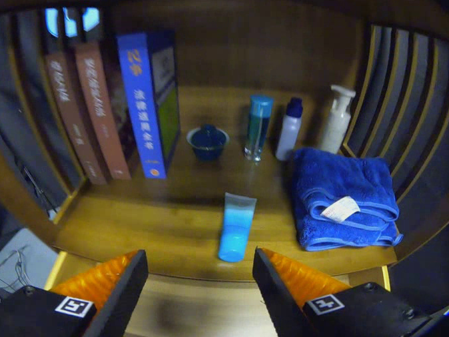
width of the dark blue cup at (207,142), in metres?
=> 0.080
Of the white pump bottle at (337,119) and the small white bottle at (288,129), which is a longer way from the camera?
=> small white bottle
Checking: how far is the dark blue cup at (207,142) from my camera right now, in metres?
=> 0.418
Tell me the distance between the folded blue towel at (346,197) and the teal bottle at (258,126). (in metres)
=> 0.208
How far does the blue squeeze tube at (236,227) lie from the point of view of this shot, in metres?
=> 0.287
